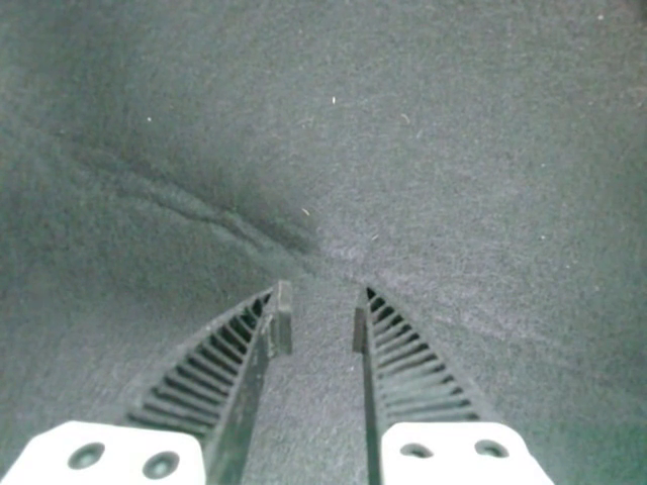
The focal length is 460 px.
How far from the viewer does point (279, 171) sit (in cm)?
17.3

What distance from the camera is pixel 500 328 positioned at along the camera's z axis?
0.542 ft

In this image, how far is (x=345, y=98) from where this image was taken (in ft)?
0.58

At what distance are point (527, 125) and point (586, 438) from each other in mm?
116

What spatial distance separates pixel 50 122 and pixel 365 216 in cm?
12.4

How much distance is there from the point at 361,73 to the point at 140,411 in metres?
0.15

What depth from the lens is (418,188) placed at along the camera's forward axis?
0.17m

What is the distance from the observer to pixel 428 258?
0.555 ft

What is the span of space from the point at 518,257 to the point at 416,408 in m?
0.10

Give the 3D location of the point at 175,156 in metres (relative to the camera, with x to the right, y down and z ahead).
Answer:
(-0.055, -0.034, 0.171)

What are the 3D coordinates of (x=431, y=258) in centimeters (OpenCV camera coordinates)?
(4.0, 0.4, 16.9)

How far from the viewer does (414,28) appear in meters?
0.18

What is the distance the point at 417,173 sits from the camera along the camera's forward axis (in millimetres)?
175

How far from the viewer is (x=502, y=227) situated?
17.2cm

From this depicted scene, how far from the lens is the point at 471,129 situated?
0.18m

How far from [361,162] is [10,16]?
14.5cm

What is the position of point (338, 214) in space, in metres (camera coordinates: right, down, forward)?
(0.005, -0.012, 0.172)

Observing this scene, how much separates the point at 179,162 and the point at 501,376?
0.460 feet
